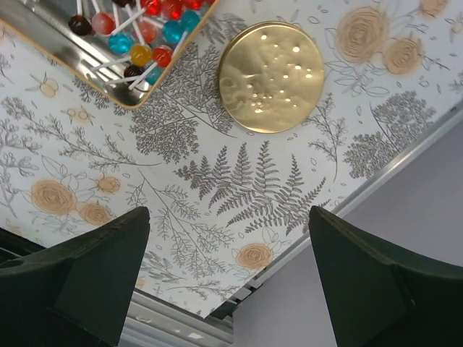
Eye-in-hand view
The remaining forward travel before the fingers are even with the round gold lid is 0.120 m.
With respect to the gripper tips, the lateral displacement of the round gold lid is 0.030 m right.
